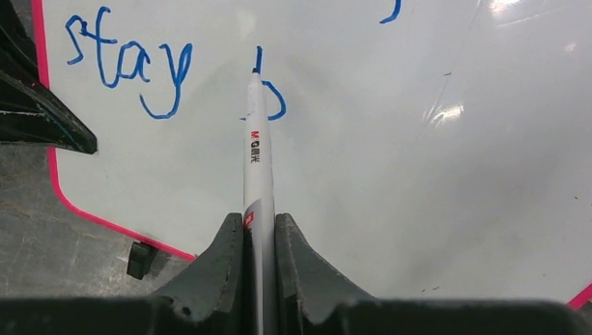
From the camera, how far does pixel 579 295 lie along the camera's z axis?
9.63 inches

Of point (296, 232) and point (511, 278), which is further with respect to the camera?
point (511, 278)

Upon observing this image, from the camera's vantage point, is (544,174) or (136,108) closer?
(544,174)

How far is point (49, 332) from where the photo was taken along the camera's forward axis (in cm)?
3.1

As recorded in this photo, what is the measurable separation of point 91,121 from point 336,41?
6.47 inches

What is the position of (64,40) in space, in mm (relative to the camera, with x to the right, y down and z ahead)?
(-134, -74, 231)

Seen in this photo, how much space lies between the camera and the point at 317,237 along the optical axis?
267 millimetres

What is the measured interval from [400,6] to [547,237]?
0.146 meters

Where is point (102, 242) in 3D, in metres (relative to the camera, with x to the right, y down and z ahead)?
(-0.156, 0.061, 0.325)

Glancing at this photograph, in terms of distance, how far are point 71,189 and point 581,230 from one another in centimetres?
32.2

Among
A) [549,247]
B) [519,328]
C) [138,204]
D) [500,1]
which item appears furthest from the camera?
[138,204]

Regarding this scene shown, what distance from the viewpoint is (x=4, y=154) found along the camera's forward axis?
334 mm

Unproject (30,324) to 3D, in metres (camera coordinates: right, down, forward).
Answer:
(-0.021, 0.012, 0.031)

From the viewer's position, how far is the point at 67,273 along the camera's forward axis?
317mm

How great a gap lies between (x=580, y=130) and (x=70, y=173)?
0.306m

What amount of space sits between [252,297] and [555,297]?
0.223 m

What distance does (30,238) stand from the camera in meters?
0.320

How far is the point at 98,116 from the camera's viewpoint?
0.256 metres

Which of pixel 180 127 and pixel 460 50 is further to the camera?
pixel 180 127

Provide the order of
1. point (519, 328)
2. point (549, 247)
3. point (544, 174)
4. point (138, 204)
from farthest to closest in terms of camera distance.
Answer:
point (138, 204)
point (549, 247)
point (544, 174)
point (519, 328)

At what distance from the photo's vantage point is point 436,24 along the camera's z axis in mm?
187

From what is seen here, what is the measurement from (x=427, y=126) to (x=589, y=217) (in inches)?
3.72

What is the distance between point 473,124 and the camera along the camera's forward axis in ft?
0.675
